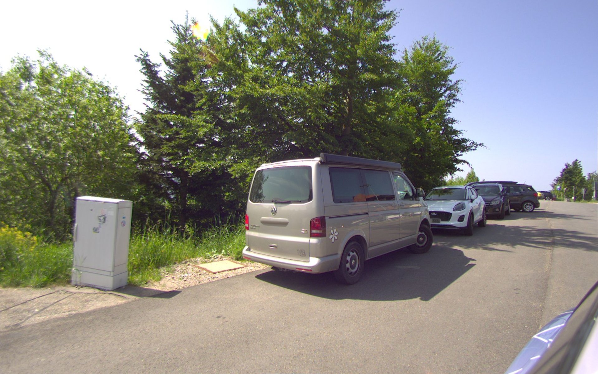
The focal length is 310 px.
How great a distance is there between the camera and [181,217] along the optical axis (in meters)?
12.7

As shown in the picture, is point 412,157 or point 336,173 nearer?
point 336,173

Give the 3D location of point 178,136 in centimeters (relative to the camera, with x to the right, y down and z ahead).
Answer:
(-459, -176, 1218)

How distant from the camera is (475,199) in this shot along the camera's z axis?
10208 mm

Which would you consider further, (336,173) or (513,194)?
(513,194)

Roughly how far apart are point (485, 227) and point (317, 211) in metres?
9.24

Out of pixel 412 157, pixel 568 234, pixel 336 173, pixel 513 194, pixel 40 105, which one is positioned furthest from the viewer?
pixel 513 194

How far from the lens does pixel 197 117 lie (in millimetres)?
10701

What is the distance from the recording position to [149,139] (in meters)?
11.7

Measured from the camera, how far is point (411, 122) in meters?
15.3

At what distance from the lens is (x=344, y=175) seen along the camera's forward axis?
5.02m

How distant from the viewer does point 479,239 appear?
8629 mm

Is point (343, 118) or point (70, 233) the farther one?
point (343, 118)

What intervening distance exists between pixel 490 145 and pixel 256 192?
17309mm

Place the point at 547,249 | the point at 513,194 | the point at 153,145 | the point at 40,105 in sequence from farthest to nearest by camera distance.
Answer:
the point at 513,194, the point at 153,145, the point at 40,105, the point at 547,249

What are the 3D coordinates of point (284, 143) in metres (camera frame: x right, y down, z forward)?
(-0.32, -1.24, 9.90)

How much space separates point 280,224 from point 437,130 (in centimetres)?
1408

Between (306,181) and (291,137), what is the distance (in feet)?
13.2

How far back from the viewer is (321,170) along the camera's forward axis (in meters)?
4.63

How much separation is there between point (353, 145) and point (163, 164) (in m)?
7.12

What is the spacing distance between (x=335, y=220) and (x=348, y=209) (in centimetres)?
33

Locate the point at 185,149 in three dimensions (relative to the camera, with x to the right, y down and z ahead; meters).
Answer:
(-3.67, -1.08, 10.31)

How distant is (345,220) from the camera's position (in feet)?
15.7
